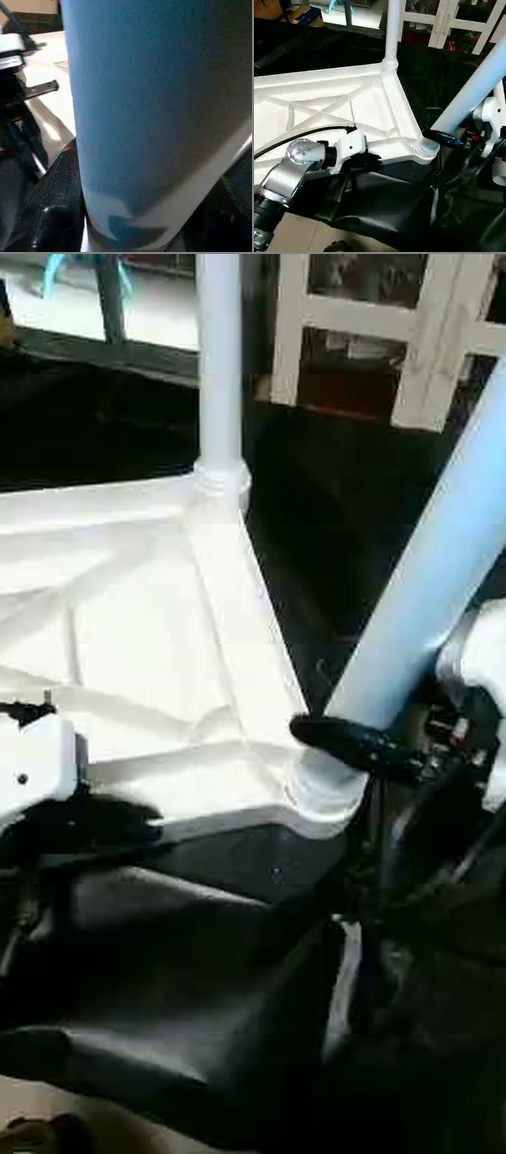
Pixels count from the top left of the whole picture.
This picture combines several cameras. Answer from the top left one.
Judge whether the surface at (162, 234) lies more than 170 millimetres away from the camera. no
Please tell me the depth of the tube at (155, 105) as seen from the camera. In millimeters, please. Tell me briefly. 46 millimetres.
Which of the surface at (163, 198) and the surface at (3, 152) is at the greater distance from the camera? Answer in a sentence. The farther one is the surface at (3, 152).
Camera distance of the surface at (94, 167) in millimeters? Answer in a sentence. It's roughly 63 millimetres from the lens.
Can you tell me which is farther away, the surface at (234, 206) or the surface at (2, 121)? Answer in a sentence. It's the surface at (2, 121).
Looking at this photo, what's the depth of the surface at (63, 206) in millimeters? Answer in a sentence. Its depth is about 62 millimetres.
Length of the straight line joining the surface at (2, 121) and the tube at (155, 105) in millimeters? Tell me briefly. roughly 220 millimetres
